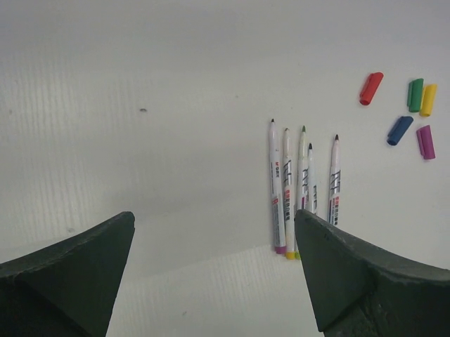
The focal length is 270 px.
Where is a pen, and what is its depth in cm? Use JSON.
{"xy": [275, 179], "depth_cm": 27.0}
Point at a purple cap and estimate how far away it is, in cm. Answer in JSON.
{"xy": [424, 133], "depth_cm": 33.1}
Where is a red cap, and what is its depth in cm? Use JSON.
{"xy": [374, 80], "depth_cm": 31.0}
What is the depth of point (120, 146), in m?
0.230
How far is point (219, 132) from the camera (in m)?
0.258
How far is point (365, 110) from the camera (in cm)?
31.4
